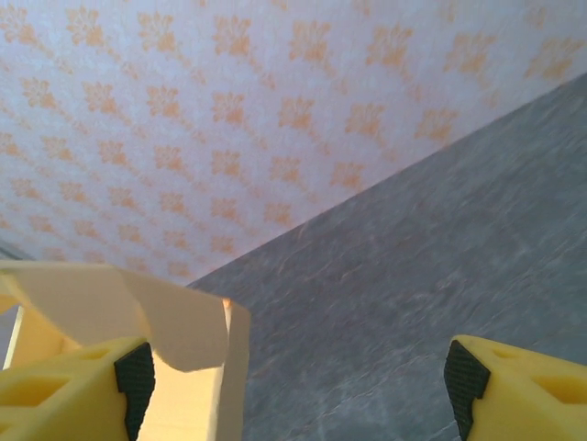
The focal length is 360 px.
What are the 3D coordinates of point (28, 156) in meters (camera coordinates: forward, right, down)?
(0.602, -0.455, -0.103)

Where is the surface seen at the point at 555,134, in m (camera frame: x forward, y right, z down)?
(0.387, 0.281, -0.090)

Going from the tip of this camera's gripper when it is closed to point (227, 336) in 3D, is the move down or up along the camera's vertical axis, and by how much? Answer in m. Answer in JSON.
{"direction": "down", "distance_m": 0.033}

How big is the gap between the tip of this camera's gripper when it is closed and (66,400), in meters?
0.05

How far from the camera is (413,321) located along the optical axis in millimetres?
356

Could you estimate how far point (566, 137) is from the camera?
0.38 meters

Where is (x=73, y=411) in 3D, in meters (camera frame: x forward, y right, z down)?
(0.063, -0.039, 0.034)

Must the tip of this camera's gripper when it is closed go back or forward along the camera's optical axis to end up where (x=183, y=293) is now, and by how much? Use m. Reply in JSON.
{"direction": "forward", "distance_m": 0.072}

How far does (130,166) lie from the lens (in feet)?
1.94

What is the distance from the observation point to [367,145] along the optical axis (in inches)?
20.21

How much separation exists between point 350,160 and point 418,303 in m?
0.24

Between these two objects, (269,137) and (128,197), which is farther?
(128,197)

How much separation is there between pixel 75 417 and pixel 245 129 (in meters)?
0.49

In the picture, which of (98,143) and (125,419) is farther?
(98,143)

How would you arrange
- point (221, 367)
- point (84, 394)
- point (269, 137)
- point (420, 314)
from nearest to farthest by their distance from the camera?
point (84, 394), point (221, 367), point (420, 314), point (269, 137)

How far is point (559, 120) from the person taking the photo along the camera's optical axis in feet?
1.30

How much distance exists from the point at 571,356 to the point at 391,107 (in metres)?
0.34

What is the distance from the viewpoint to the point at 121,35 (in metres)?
0.45

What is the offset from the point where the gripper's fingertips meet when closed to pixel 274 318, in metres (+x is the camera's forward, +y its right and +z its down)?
(0.408, -0.032, 0.106)

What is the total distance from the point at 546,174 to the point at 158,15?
47.2 centimetres

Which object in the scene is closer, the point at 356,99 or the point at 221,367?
the point at 221,367

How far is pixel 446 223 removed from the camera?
1.338 ft

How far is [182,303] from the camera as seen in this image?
0.16 meters

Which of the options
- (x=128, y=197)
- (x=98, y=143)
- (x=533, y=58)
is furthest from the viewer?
(x=128, y=197)

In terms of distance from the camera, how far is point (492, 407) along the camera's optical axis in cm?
7.2

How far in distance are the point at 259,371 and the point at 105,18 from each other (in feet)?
1.57

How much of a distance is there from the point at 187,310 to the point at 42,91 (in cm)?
52.7
